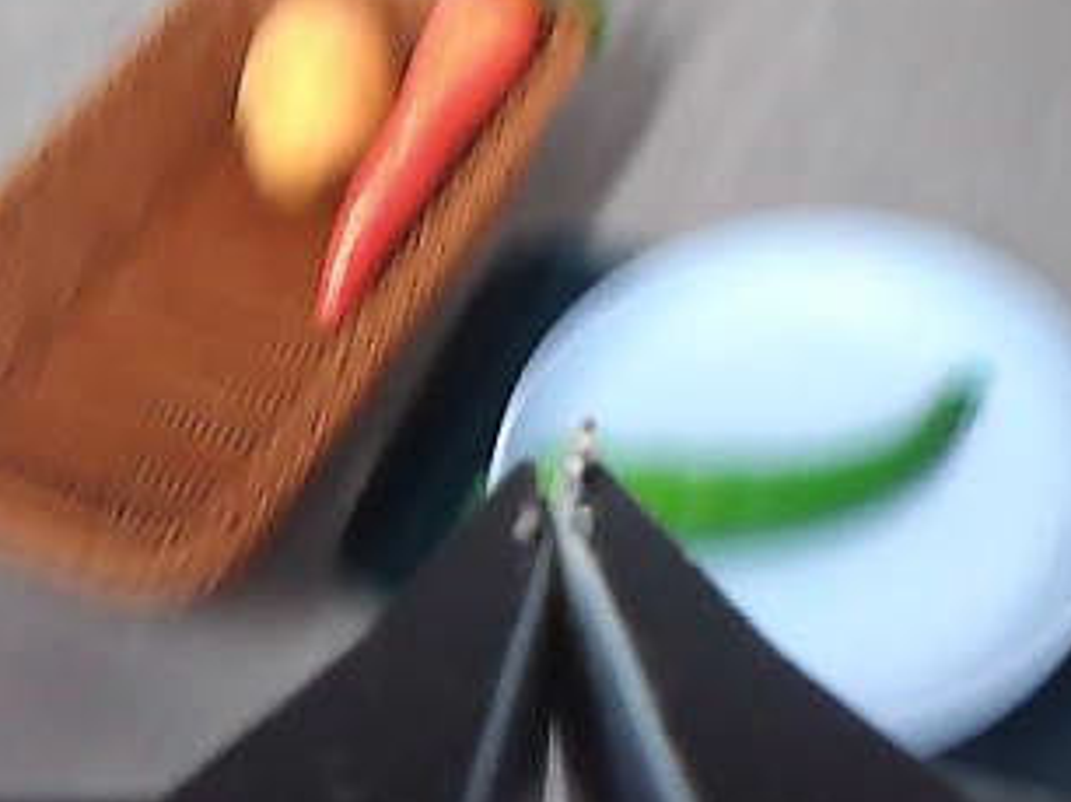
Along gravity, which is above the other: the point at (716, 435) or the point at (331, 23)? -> The point at (331, 23)
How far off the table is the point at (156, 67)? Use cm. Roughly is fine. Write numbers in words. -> Six centimetres
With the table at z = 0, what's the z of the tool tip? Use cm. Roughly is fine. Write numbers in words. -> Thirty-four centimetres
